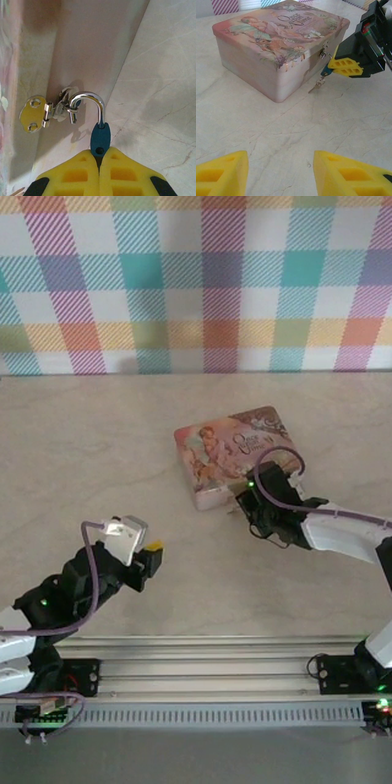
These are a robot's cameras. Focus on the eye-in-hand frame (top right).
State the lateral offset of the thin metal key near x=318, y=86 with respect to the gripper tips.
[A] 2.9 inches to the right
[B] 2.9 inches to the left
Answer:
[A]
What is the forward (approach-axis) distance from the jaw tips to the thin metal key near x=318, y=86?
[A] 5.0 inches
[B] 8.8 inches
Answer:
[B]
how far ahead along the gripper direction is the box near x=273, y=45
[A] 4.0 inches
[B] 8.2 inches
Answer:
[B]
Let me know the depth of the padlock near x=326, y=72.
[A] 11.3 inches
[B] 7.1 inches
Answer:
[A]
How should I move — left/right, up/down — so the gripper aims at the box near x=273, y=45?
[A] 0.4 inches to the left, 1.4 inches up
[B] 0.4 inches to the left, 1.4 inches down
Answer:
[A]
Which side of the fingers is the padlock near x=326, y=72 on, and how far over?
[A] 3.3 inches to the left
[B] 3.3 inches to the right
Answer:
[B]
